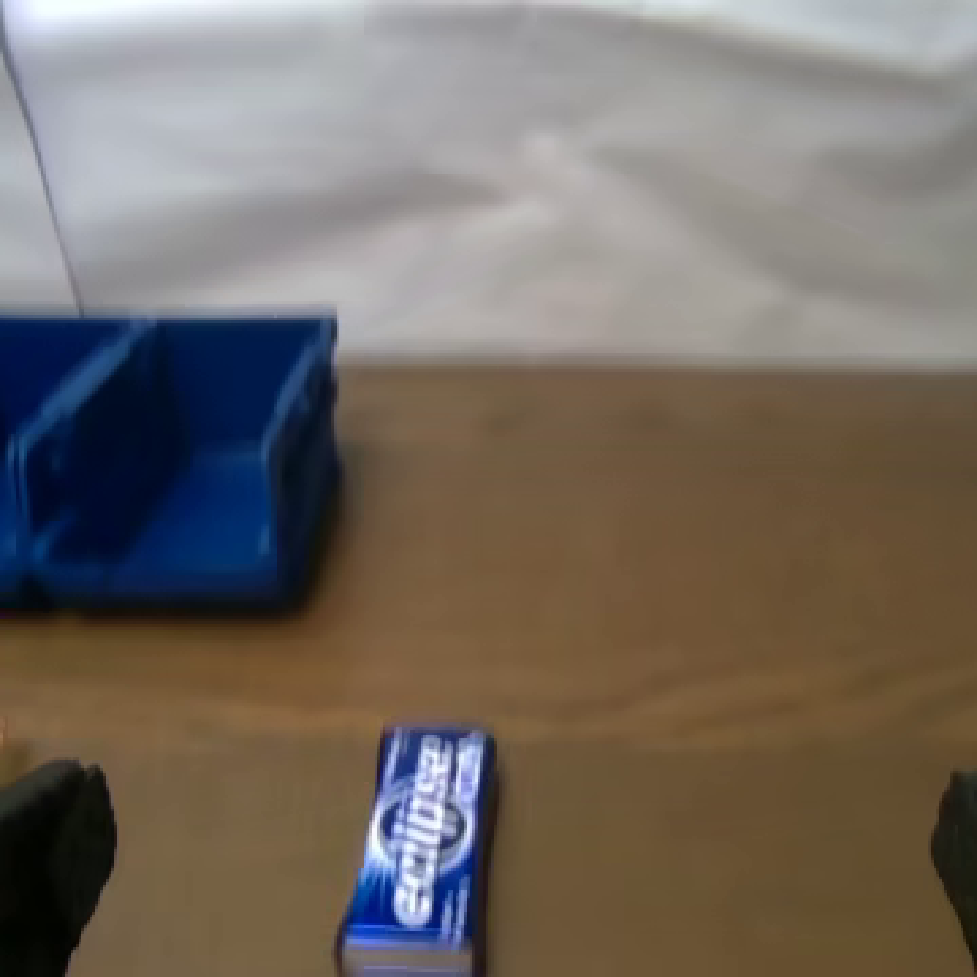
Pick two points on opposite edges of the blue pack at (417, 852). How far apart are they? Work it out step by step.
Real span: about 3.4 cm
Edge pixels: (364, 848), (486, 858)
Span in pixels = sqrt((486 - 364)^2 + (858 - 848)^2) = 122 px
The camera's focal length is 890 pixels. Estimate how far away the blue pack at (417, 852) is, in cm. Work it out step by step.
Distance = focal length * real span / span in pixels = 890 * 3.4 / 122 = 24.8 cm
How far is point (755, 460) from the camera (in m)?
0.499
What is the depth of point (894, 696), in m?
0.343
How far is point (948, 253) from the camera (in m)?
0.560
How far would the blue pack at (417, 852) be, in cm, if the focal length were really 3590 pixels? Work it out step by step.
Distance = focal length * real span / span in pixels = 3590 * 3.4 / 122 = 100.0 cm
